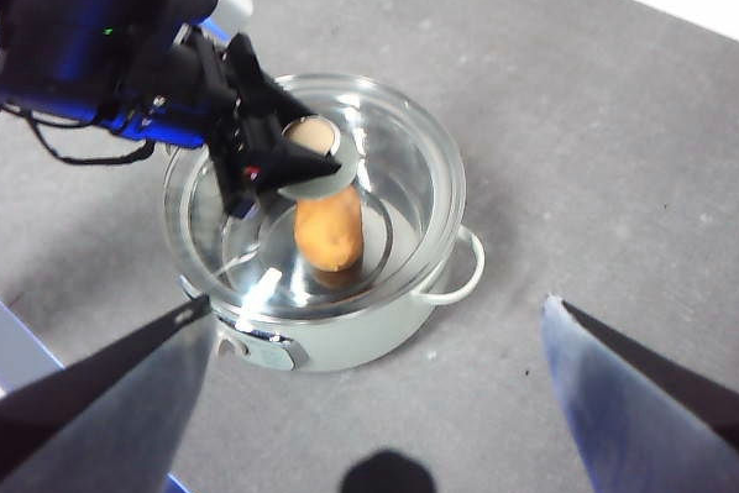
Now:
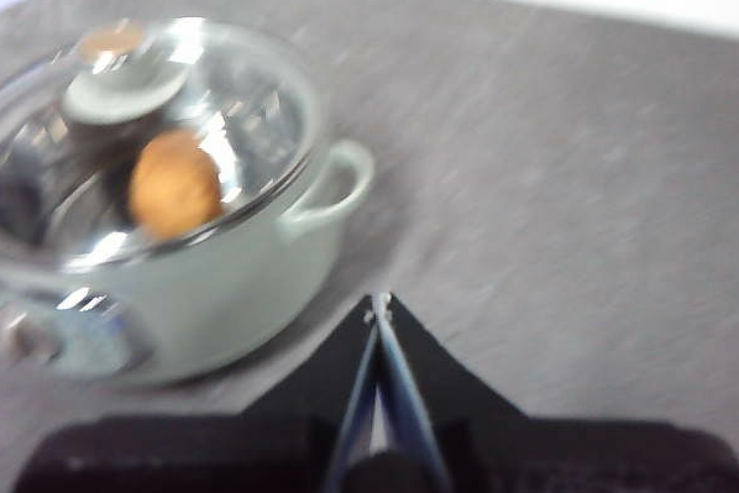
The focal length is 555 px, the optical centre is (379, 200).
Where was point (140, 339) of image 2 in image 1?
[299, 357]
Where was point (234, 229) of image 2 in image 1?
[376, 309]
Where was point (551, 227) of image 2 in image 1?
[627, 286]
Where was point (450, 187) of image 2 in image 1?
[545, 227]
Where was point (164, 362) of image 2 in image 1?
[315, 365]
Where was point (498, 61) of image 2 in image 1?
[617, 86]
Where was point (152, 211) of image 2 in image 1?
[308, 247]
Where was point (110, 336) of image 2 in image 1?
[281, 354]
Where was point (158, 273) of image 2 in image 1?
[322, 329]
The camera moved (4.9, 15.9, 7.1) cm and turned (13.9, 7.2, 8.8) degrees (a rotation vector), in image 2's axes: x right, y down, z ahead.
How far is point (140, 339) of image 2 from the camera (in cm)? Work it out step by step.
Same point in image 1: (299, 357)
Lens distortion: small
With the camera's turn undone = (299, 357) rotated by (-13.9, -7.2, -8.8) degrees = (253, 541)
Disparity in y = 541 − 339 = 202 px
Pixels from centre = 541 − 200 = 341 px
Depth = (focal length × move down − pixels from centre × move ahead) ÷ disparity = (555 × 15.9 − 341 × 7.1) ÷ 202 = (8824.5 − 2421.1) ÷ 202 = 6403.4 ÷ 202 = 31.7 cm
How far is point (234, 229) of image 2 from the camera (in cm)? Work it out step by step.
Same point in image 1: (376, 309)
Lens distortion: small
With the camera's turn undone = (376, 309) rotated by (-13.9, -7.2, -8.8) degrees = (332, 465)
Disparity in y = 465 − 229 = 236 px
Pixels from centre = 465 − 200 = 265 px
Depth = (focal length × move down − pixels from centre × move ahead) ÷ disparity = (555 × 15.9 − 265 × 7.1) ÷ 236 = (8824.5 − 1881.5) ÷ 236 = 6943 ÷ 236 = 29.4 cm
